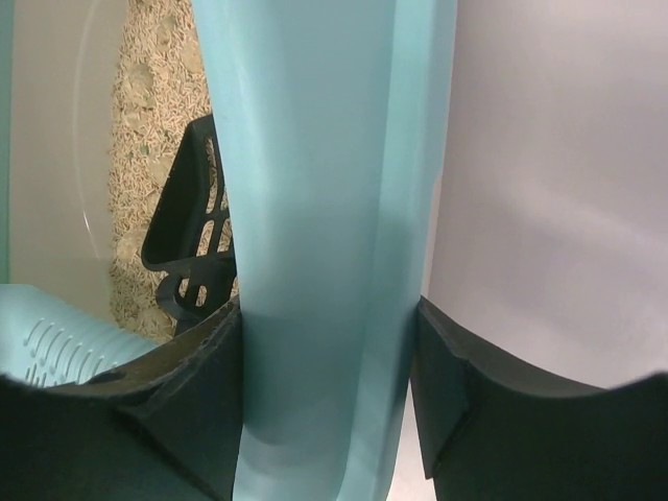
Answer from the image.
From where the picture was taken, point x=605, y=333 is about 0.155 m away.
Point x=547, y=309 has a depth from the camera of 0.165 m.
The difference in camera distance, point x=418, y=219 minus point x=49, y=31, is -0.173 m.
